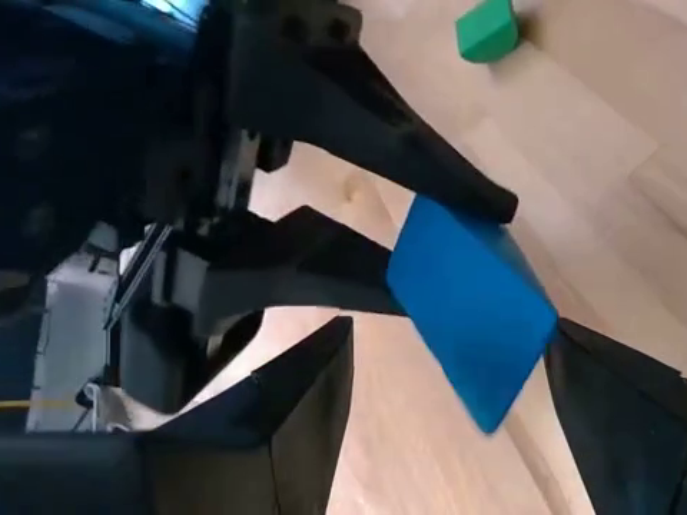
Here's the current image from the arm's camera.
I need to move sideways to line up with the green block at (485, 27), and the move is 3cm right.
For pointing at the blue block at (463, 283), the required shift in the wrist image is up.
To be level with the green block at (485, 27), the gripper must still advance 21cm.
